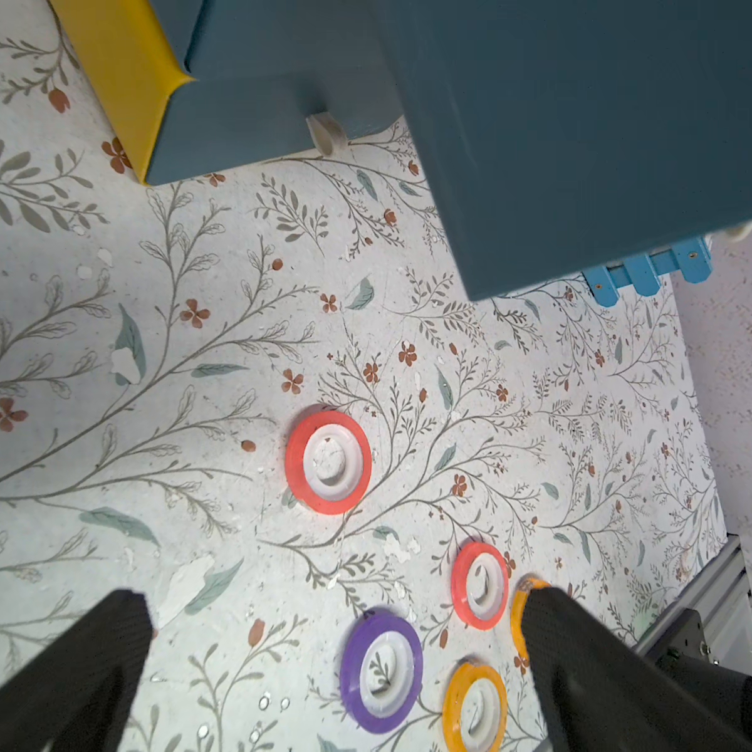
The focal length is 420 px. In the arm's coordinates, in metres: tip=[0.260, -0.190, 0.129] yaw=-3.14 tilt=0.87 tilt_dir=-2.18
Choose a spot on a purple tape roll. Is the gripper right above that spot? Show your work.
Purple tape roll: at (378, 706)
Spot straight below the gripper: (196, 536)
Error right in the picture: about 0.106 m
Error up in the picture: about -0.094 m
Picture right, in the arm's axes = (cos(yaw), sin(yaw)) = (cos(-3.14), sin(-3.14)) = (-1.000, -0.002)
Picture up, in the arm's axes = (-sin(yaw), cos(yaw)) = (0.002, -1.000)
Move = error right * picture right + error up * picture up = 0.106 * (-1.000, -0.002) + (-0.094) * (0.002, -1.000) = (-0.106, 0.094) m
New position = tip + move = (0.260, -0.190) + (-0.106, 0.094) = (0.154, -0.096) m
Distance to move = sqrt((-0.106)^2 + 0.094^2) = 0.142 m
Lined up (within 0.02 m)? 0.142 >= 0.02, so no
